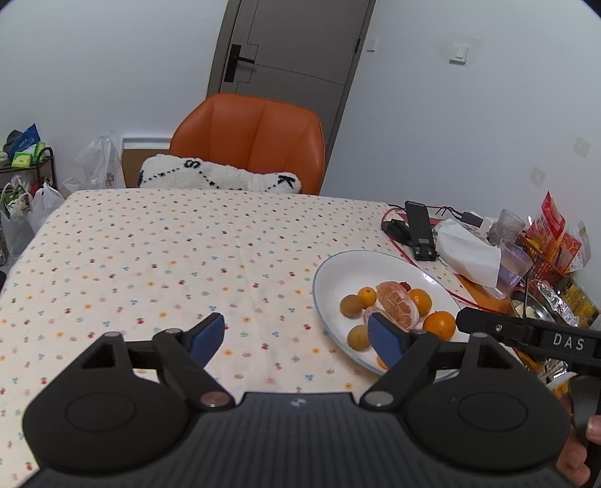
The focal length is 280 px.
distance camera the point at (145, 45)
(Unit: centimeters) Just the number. 106.4
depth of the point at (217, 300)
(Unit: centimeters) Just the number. 29.8
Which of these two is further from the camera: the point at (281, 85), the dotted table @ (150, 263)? point at (281, 85)
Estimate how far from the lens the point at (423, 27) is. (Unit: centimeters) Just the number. 96.0
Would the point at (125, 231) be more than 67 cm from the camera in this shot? No.
